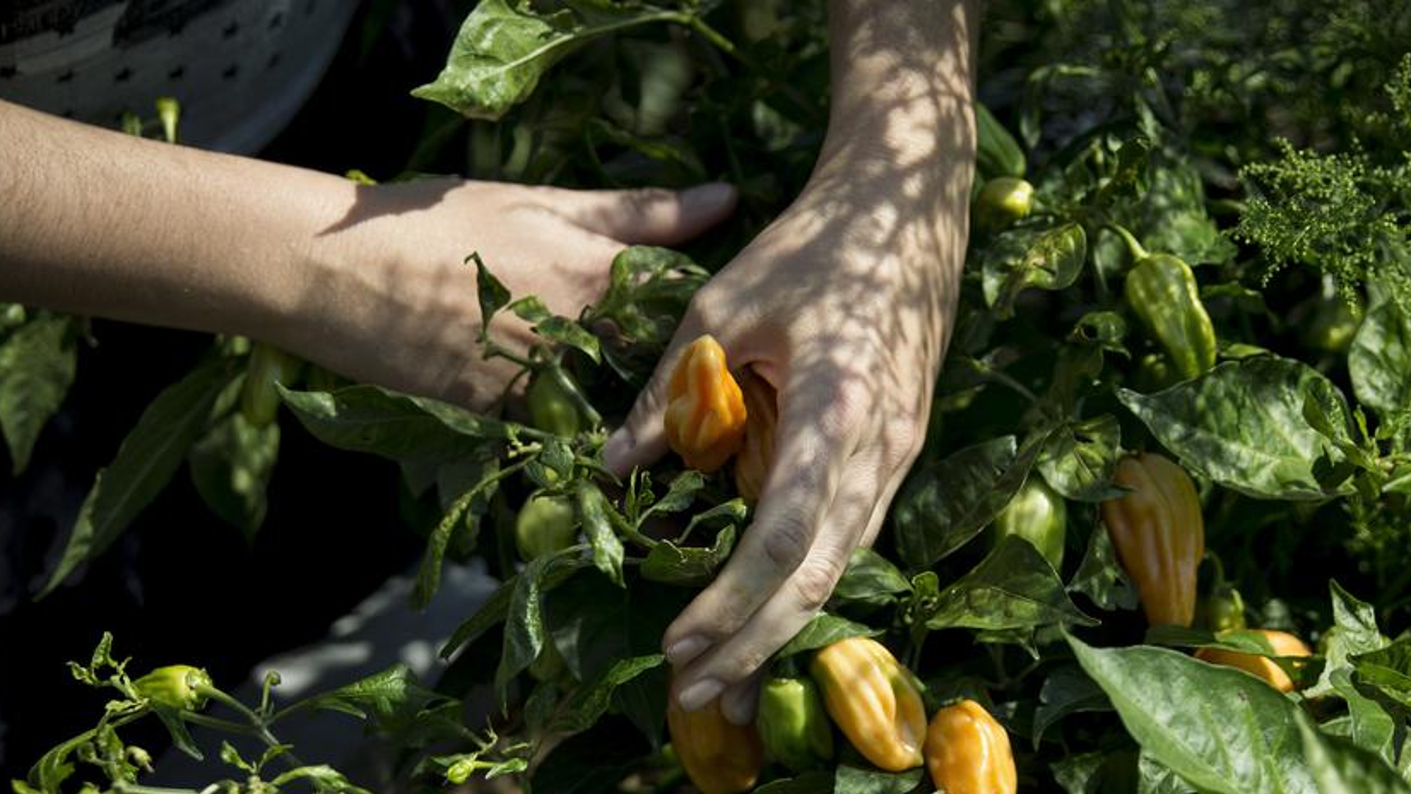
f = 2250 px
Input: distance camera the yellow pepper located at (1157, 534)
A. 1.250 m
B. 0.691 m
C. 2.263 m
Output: B
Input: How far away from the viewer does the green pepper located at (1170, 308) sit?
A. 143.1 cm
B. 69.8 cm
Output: B
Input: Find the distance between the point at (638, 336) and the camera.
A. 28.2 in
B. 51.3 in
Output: A
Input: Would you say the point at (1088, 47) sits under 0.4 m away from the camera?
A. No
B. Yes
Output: A
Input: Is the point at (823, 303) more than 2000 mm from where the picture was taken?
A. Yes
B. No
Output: B
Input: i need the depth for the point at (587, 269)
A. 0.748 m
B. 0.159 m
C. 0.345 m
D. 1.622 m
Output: A
